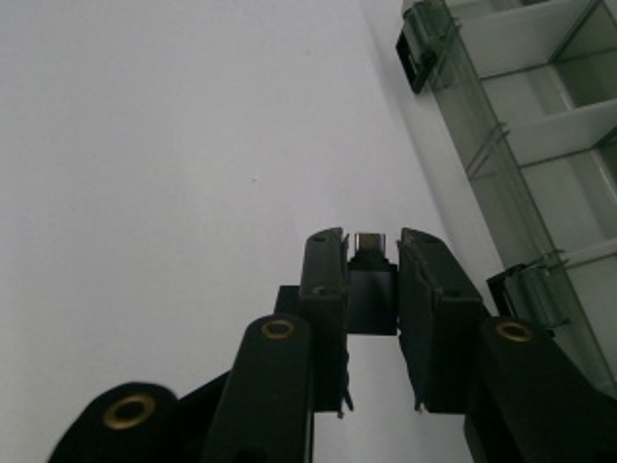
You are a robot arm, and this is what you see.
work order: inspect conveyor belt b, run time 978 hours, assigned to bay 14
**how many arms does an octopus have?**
eight arms

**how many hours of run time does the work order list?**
the work order lists 978 hours of run time.

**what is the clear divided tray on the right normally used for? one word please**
storage

**Does the camera see the small dark adapter at pixel [369, 276] from a shorter distance than point [220, 151]? (yes/no)**
yes

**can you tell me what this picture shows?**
a black two-fingered gripper holds a small black connector over a plain white surface, with a clear divided organizer off to the right.

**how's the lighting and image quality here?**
it's a bit dim and grainy, with a soft, slightly blurry look.

